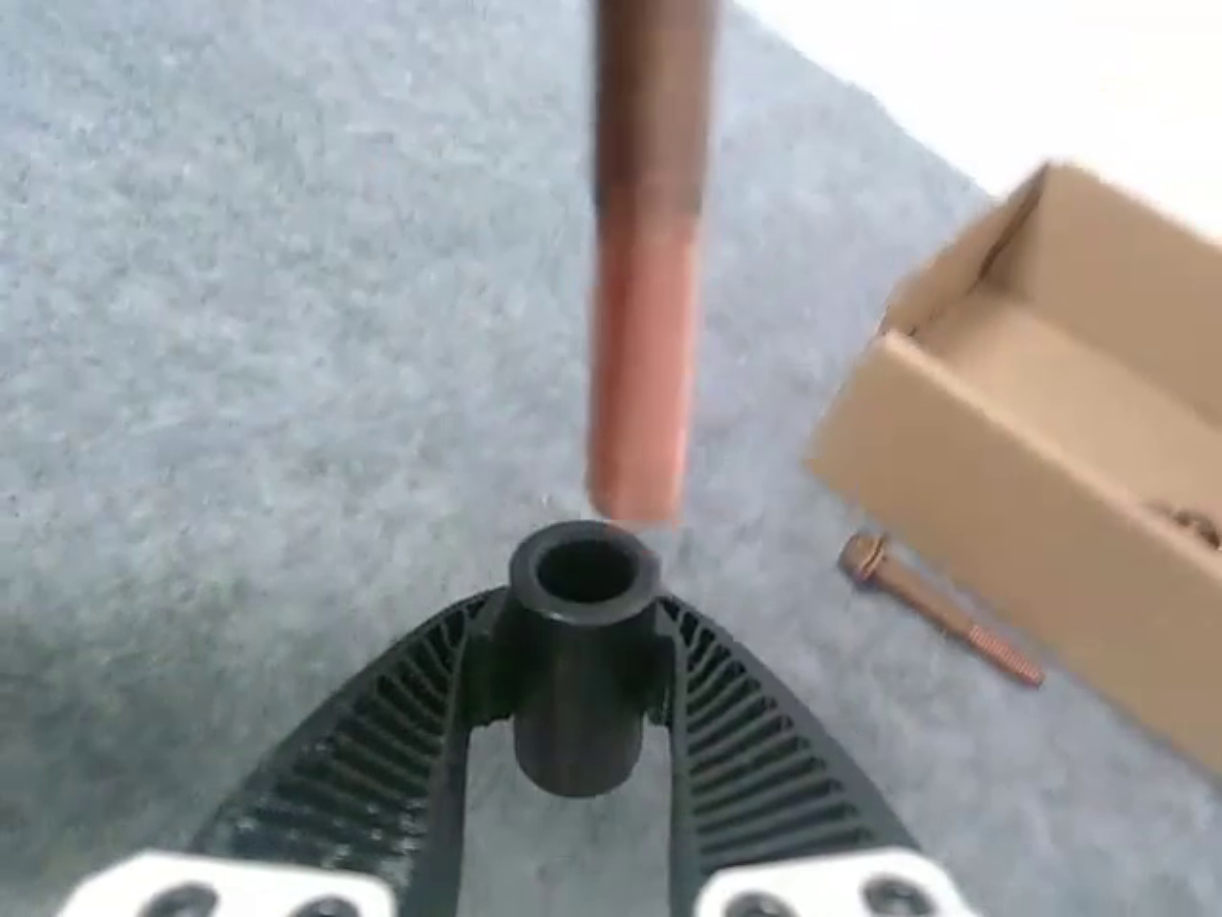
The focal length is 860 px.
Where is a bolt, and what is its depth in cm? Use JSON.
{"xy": [867, 564], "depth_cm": 28.9}
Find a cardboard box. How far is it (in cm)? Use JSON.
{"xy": [1033, 396], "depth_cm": 38.2}
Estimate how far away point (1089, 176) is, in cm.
38.4
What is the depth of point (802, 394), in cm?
35.2
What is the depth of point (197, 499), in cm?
25.9
